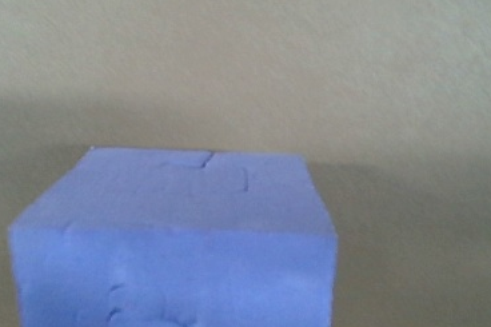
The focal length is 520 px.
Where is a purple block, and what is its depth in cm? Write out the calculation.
Position in the image: (175, 271)
Edges: (13, 271), (332, 284)
Size in the image = sqrt((332 - 13)^2 + (284 - 271)^2) = 319 px
Real size ≈ 6.5 cm
Depth = focal length * real size / size in the image = 520 * 6.5 / 319 = 10.6 cm
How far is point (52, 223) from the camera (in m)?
0.106
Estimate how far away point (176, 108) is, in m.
0.185
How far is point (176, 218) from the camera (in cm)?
11.1
